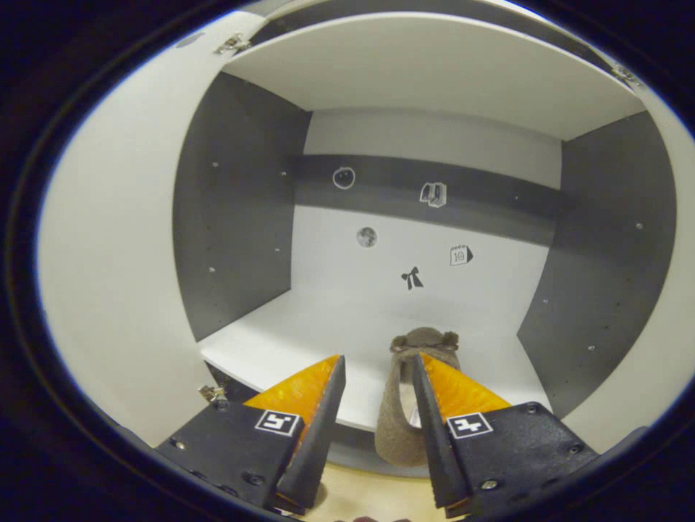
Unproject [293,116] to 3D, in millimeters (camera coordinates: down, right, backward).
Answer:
(-314, -116, -355)

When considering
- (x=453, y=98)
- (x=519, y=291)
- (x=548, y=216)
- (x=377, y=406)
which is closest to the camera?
(x=377, y=406)

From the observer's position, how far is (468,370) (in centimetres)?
27.1

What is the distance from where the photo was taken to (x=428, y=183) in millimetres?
356

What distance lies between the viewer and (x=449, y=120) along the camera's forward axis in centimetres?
30.9

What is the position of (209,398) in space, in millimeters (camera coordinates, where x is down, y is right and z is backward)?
(235, -228, -249)

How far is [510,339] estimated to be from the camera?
0.341 meters

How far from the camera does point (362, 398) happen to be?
22.0cm

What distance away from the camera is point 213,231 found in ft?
0.926

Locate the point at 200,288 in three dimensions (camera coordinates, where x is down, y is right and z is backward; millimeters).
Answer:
(41, -206, -273)

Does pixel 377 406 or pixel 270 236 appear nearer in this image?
pixel 377 406

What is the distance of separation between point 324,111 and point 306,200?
0.227 meters

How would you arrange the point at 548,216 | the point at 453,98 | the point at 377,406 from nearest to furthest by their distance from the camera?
the point at 377,406 → the point at 453,98 → the point at 548,216

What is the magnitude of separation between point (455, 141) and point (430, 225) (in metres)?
0.181

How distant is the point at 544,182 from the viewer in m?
0.268

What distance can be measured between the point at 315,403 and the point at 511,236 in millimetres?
393

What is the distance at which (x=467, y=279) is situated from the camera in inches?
14.43

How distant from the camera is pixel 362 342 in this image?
341mm

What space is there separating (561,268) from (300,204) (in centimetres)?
49.2

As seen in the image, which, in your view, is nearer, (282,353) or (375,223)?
(282,353)

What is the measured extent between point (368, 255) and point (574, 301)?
0.359 metres

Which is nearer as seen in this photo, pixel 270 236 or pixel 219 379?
pixel 219 379

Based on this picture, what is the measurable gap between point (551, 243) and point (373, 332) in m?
0.364
